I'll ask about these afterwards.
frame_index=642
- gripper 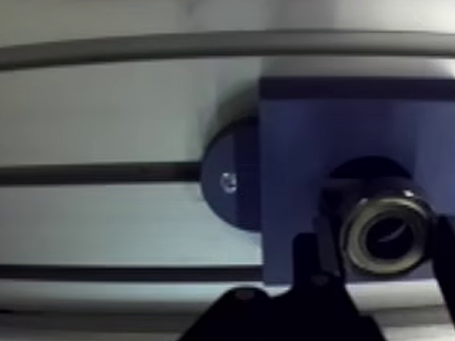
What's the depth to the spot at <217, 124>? Estimated at 8.0 inches.
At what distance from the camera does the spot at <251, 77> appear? It's about 7.7 inches away.
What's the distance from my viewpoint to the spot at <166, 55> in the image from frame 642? Close to 7.8 inches.
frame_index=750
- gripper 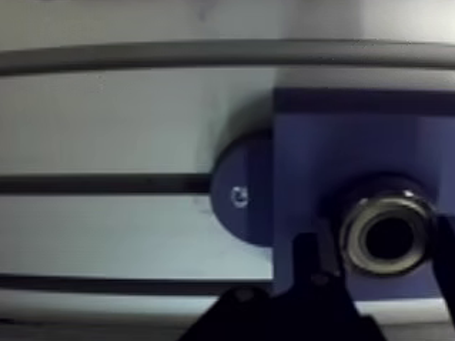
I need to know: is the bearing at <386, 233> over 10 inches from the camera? no
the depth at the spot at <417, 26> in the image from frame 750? Estimated at 6.8 inches.
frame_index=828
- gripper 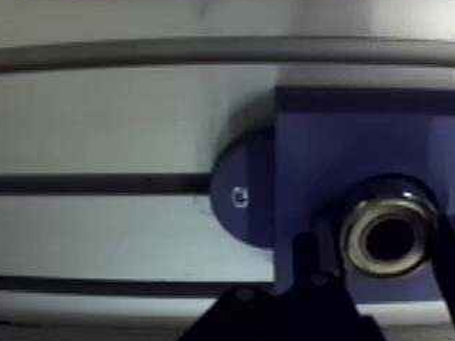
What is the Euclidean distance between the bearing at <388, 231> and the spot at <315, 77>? approx 2.2 inches
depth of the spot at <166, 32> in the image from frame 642 Approximately 7.4 inches.
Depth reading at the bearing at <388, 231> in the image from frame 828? That's 6.8 inches.
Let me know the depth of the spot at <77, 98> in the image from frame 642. Its depth is about 8.0 inches.
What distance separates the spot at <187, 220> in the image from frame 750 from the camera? The camera is 8.4 inches from the spot at <187, 220> in the image from frame 750.
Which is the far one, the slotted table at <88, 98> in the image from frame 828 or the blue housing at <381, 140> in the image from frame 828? The slotted table is further away.
